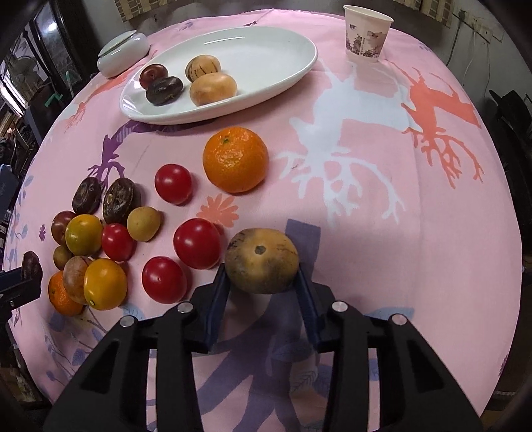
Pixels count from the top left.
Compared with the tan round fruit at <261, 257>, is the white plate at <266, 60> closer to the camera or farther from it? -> Farther
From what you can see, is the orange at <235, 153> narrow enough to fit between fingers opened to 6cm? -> Yep
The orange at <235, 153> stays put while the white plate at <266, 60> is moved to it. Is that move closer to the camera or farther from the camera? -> Closer
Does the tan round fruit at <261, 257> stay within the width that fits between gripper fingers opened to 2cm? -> Nope
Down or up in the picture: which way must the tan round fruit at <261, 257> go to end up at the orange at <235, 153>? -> Up
